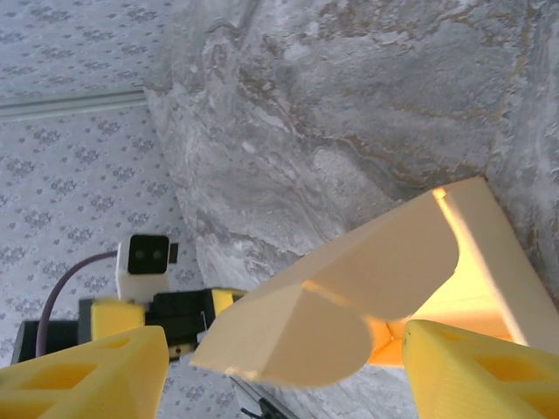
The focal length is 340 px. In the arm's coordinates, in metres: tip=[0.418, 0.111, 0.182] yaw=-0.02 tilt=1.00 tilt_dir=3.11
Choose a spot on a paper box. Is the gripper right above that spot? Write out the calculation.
Paper box: at (367, 279)
Going straight down, the gripper lands at: (555, 197)
Gap right in the picture ≈ -0.022 m
Gap up in the picture ≈ -0.017 m
Picture right, in the arm's axes = (cos(yaw), sin(yaw)) = (cos(-0.02), sin(-0.02)) = (1.000, -0.020)
Picture up, in the arm's axes = (-sin(yaw), cos(yaw)) = (0.020, 1.000)
Move = gap right × picture right + gap up × picture up = -0.022 × (1.000, -0.020) + (-0.017) × (0.020, 1.000) = (-0.022, -0.017) m
Target = tip + move = (0.418, 0.111) + (-0.022, -0.017) = (0.396, 0.094) m
Distance to move = √((-0.022)² + (-0.017)²) = 0.028 m
Lined up (within 0.02 m)? 0.028 ≥ 0.02, so no
